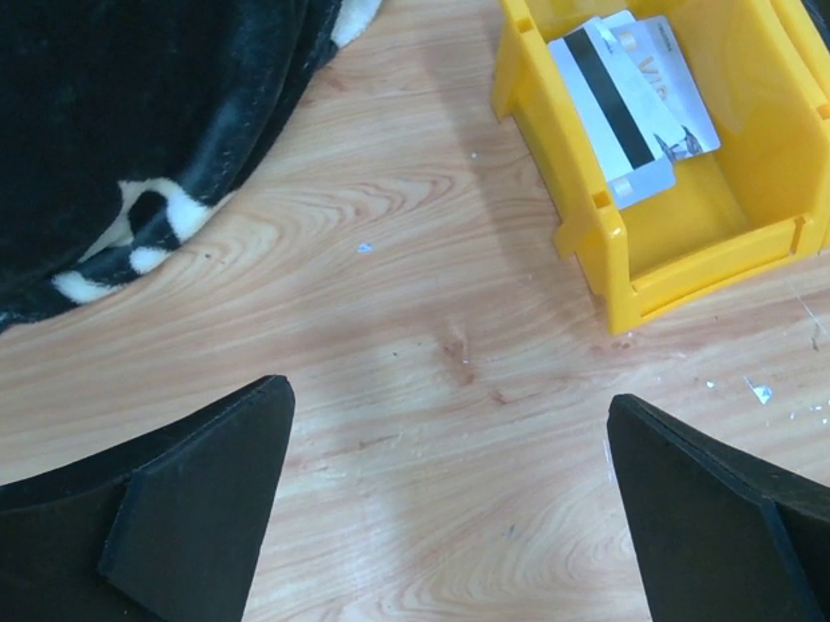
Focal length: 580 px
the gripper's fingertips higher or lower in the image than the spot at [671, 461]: Higher.
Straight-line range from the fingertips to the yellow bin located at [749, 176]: 24.8 cm.
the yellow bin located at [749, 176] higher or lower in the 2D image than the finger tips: Higher.
